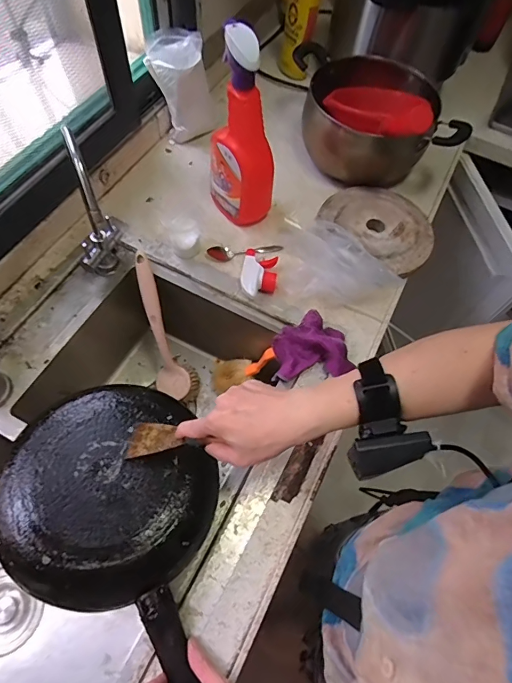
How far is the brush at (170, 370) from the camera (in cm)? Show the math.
Edges: (136, 255), (196, 397)
Actual size parallel to the image plane ≈ 27.9 cm
Size in pixels = sqrt((196 - 136)^2 + (397 - 255)^2) = 154 px
Focal length ≈ 420 px
Distance from the camera = focal length * actual size / size in pixels = 420 * 27.9 / 154 = 76.1 cm
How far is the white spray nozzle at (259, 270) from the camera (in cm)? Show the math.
Edges: (253, 248), (253, 297)
Actual size parallel to the image plane ≈ 8.0 cm
Size in pixels = 297 - 248 = 49 px
Distance from the camera = focal length * actual size / size in pixels = 420 * 8.0 / 49 = 68.6 cm
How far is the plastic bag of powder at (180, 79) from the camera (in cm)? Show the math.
Edges: (168, 29), (189, 141)
Actual size parallel to the image plane ≈ 22.1 cm
Size in pixels = sqrt((189 - 168)^2 + (141 - 29)^2) = 114 px
Distance from the camera = focal length * actual size / size in pixels = 420 * 22.1 / 114 = 81.4 cm
